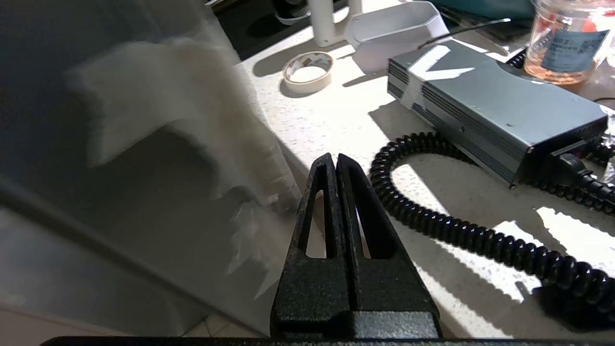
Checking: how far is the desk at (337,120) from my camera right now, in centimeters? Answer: 42.7 cm.
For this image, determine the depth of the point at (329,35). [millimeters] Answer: 521 mm.
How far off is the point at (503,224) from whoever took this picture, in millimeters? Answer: 293 mm.
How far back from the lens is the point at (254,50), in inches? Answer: 23.3 in.
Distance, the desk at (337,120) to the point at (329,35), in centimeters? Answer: 18.3 cm.
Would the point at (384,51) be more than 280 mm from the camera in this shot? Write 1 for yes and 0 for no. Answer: 1
